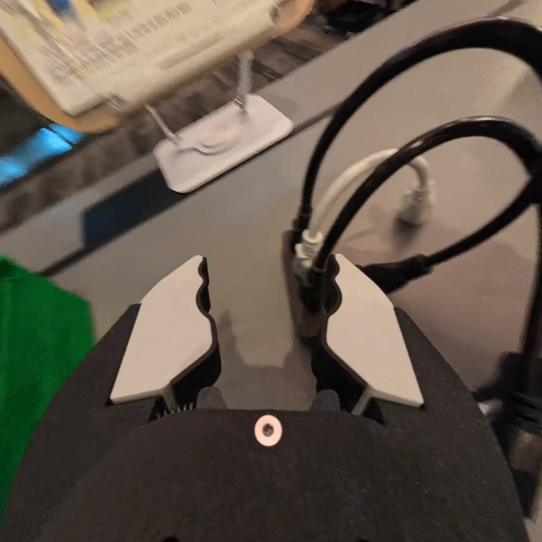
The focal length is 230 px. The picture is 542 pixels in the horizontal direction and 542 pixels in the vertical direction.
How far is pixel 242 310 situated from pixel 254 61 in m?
2.755

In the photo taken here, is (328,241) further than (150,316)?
Yes

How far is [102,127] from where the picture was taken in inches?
10.03

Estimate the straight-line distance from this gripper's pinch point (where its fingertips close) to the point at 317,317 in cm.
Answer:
9.7

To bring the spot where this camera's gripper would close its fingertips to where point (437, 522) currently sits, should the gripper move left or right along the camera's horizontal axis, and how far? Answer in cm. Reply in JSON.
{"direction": "right", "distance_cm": 2.9}

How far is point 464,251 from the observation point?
157 mm

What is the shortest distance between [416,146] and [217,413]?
129mm

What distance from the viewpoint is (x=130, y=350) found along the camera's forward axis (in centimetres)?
7.1

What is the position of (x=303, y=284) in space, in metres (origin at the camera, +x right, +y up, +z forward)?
(0.028, -0.012, 0.197)

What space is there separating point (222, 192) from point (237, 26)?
178 mm

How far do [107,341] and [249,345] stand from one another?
16.9 centimetres

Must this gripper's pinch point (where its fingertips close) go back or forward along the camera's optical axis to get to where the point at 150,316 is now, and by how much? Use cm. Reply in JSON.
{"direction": "back", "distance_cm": 6.1}

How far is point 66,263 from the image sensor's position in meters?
0.353

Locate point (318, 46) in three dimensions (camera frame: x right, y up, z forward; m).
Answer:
(0.409, 1.932, 1.954)

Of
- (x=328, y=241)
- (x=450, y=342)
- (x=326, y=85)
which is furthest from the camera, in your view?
(x=326, y=85)

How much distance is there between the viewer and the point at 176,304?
0.089 m

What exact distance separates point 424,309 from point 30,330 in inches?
13.93

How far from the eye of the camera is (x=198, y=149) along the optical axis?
400 mm

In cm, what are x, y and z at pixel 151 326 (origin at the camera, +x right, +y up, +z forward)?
(-4.1, -1.9, 7.9)

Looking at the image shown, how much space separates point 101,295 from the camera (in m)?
0.307

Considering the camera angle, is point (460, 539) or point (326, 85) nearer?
point (460, 539)

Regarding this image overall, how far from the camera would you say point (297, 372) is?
0.209 meters

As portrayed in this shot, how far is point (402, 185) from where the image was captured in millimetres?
273

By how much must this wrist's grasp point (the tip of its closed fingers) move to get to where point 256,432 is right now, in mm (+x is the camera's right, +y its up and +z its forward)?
(-2, -44, -94)

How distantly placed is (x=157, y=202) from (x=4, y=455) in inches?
12.66

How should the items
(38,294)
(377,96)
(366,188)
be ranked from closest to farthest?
(366,188)
(38,294)
(377,96)

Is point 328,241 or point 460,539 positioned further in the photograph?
point 328,241
